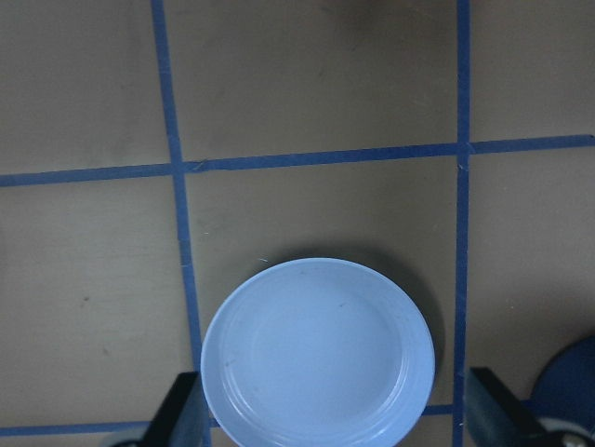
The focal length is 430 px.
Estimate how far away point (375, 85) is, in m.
0.347
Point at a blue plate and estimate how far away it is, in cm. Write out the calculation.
Pixel: (317, 358)
Endpoints: (203, 352), (432, 352)
Size in pixels = 432 - 203 = 229 px
Physical size ~ 19.5 cm
Depth = focal length * physical size / size in pixels = 430 * 19.5 / 229 = 36.6 cm
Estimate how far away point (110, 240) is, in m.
0.374
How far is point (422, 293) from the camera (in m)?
0.381
